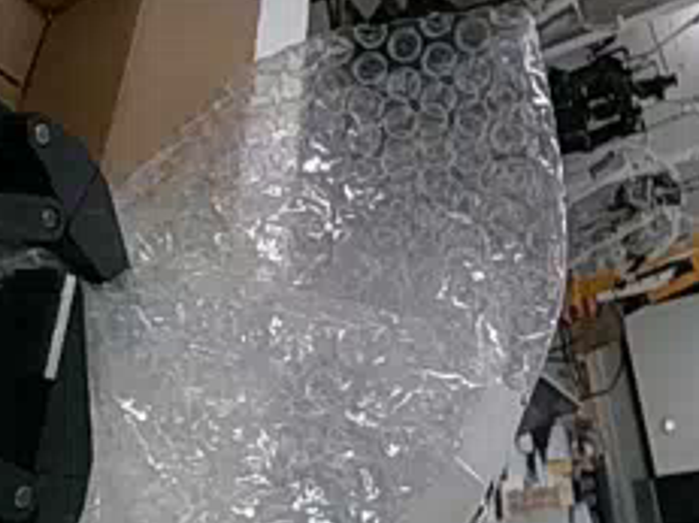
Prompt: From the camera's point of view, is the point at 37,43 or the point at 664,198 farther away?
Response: The point at 664,198.

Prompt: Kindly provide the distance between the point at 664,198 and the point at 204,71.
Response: 3.948 m.

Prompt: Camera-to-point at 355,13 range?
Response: 2.150 m.

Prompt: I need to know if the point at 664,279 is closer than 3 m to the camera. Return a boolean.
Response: False

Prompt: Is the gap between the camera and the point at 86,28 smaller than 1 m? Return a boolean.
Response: True

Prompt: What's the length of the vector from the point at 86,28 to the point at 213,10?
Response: 0.083 m.

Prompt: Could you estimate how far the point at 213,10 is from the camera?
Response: 0.451 m.

